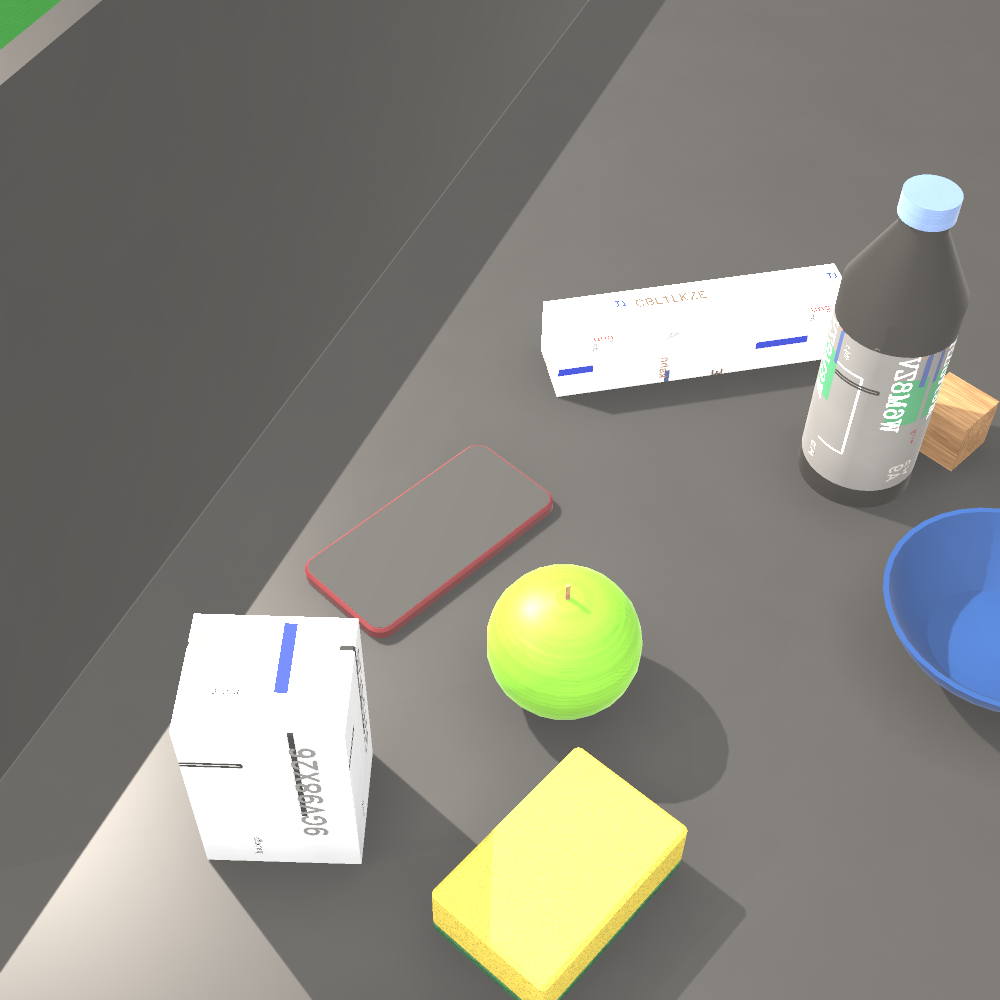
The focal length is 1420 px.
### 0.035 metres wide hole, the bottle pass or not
no

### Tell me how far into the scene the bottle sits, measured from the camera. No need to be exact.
0.75 metres

